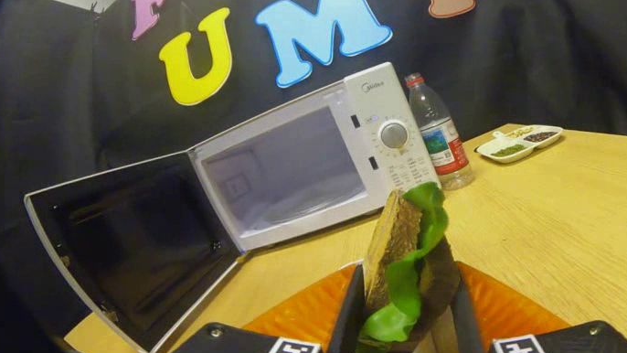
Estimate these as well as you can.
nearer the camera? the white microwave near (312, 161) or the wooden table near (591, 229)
the wooden table
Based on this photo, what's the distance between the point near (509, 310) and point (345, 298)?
roughly 60 mm
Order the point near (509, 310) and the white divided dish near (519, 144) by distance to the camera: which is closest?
the point near (509, 310)
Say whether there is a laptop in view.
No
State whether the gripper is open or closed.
Closed around an item
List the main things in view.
Microwave, bottle, divided dish, bread with green leaf, table, colorful letters
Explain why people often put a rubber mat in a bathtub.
It helps keep them from slipping on the wet surface.
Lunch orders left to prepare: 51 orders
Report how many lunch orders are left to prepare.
51 orders
